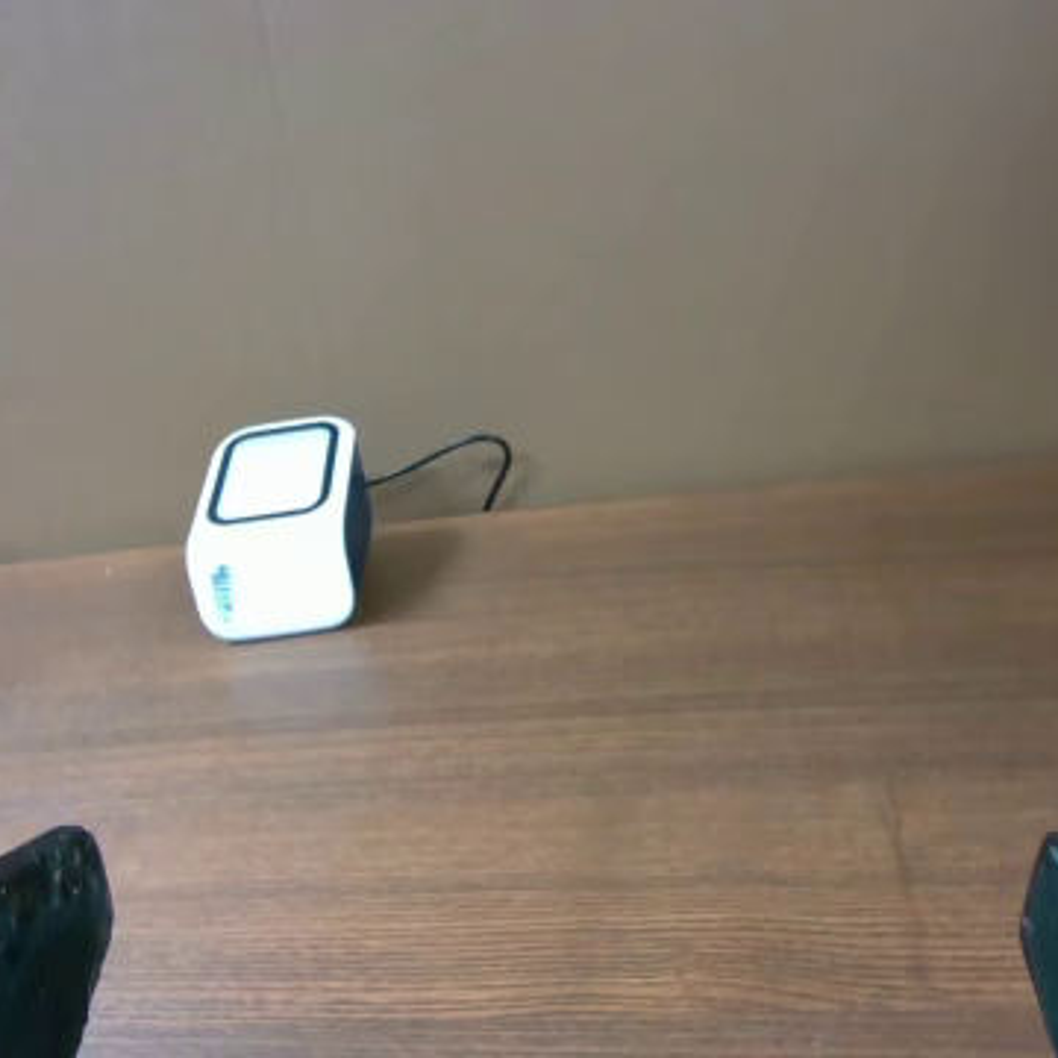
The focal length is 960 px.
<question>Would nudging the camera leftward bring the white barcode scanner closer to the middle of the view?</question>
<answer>yes</answer>
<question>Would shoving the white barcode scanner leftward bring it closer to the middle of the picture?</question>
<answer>no</answer>
